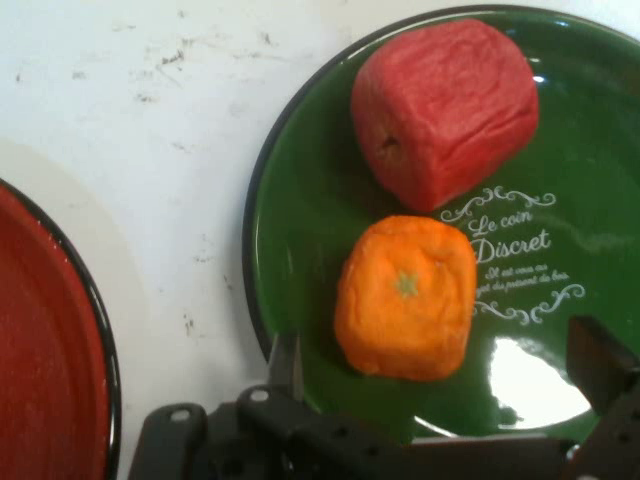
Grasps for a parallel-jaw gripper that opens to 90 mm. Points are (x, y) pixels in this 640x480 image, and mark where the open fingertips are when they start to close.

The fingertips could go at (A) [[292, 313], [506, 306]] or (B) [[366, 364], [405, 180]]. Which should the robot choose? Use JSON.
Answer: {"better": "A", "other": "blocked"}

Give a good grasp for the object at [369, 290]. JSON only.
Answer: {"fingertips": [[310, 292], [489, 317]]}

